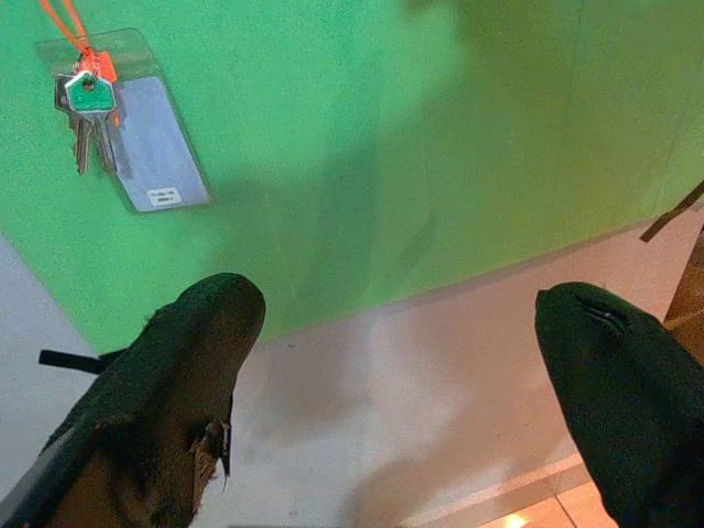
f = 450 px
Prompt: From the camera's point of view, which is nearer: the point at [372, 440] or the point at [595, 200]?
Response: the point at [595, 200]

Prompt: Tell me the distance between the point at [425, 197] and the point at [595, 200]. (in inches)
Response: approx. 7 inches

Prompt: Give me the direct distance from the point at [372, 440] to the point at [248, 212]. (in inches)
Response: approx. 13 inches

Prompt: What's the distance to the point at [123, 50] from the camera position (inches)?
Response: approx. 9 inches

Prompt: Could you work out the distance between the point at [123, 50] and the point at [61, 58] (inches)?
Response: approx. 1 inch

